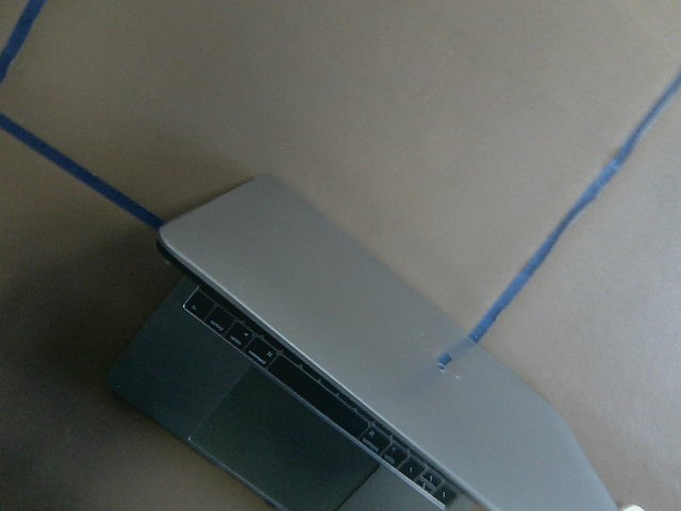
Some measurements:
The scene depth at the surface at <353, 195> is 14.6 in.
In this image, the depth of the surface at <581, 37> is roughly 13.7 in.
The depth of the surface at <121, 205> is 14.7 in.
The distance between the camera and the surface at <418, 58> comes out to 13.8 in.
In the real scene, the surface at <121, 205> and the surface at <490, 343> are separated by 12.0 in, point to point.
